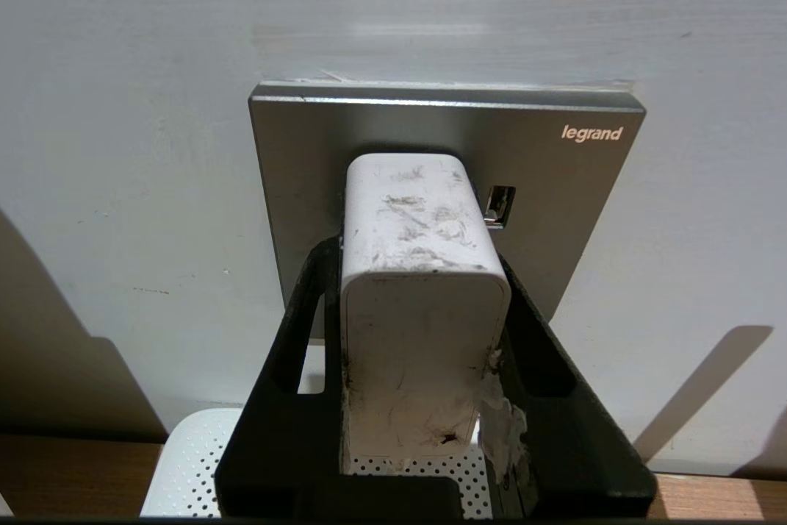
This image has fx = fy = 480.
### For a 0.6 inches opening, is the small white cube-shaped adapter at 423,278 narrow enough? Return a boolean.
false

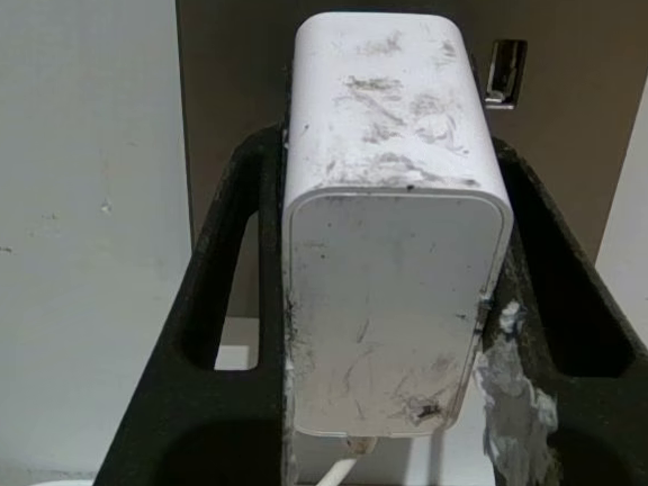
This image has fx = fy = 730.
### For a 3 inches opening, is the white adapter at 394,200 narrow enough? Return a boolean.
true

